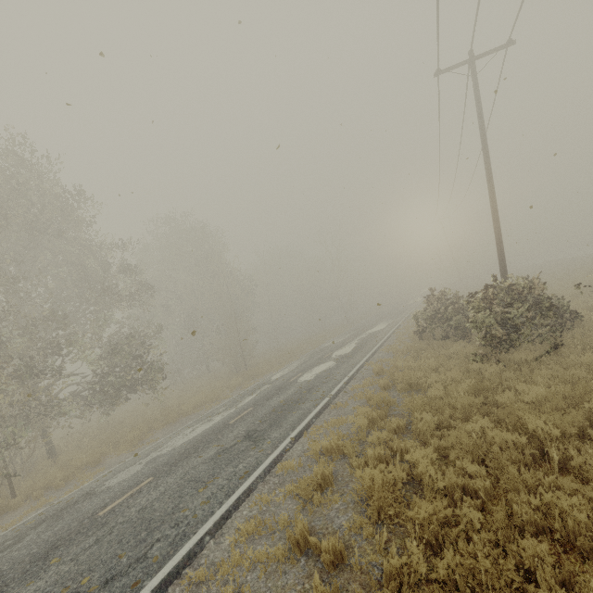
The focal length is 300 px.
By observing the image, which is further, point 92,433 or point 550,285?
point 550,285

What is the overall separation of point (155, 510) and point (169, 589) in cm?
248

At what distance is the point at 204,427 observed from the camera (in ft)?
40.6

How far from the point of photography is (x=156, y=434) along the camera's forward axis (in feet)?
48.9

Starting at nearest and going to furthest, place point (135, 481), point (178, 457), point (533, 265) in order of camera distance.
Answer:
point (135, 481) → point (178, 457) → point (533, 265)

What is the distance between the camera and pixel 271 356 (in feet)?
108

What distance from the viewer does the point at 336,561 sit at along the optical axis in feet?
14.0

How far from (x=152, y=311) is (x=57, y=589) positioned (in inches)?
1074

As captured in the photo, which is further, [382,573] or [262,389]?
[262,389]

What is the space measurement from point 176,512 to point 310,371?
11392 millimetres

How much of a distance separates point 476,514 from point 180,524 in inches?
216

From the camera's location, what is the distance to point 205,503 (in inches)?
259

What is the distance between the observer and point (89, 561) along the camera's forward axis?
5641 mm

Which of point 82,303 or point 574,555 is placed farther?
point 82,303

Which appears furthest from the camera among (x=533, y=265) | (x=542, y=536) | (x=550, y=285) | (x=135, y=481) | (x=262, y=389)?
(x=533, y=265)

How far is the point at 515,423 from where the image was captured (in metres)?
5.77

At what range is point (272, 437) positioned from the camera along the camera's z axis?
30.1 feet

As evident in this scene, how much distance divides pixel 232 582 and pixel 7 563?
5789 millimetres

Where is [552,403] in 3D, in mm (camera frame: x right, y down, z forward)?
(5360, 2239, 6203)

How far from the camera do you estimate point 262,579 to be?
4387mm

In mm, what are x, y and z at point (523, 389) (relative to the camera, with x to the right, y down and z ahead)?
(5958, 2439, 7766)
